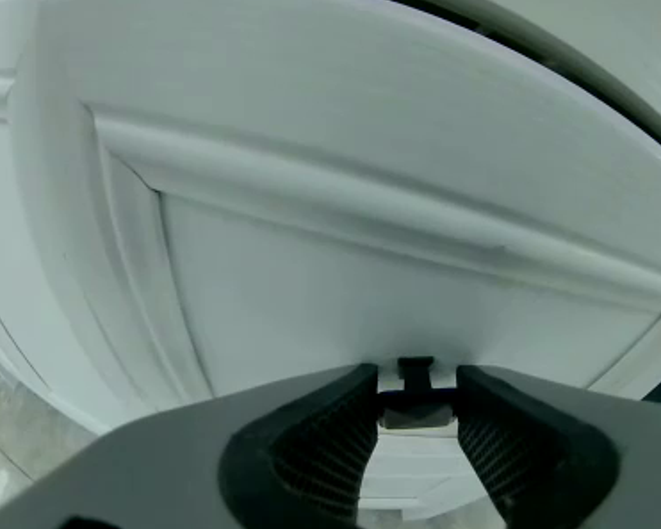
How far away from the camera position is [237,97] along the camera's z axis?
0.057 meters

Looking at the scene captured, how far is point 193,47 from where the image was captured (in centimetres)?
5.1

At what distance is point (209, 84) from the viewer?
56 mm

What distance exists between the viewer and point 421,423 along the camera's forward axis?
96mm
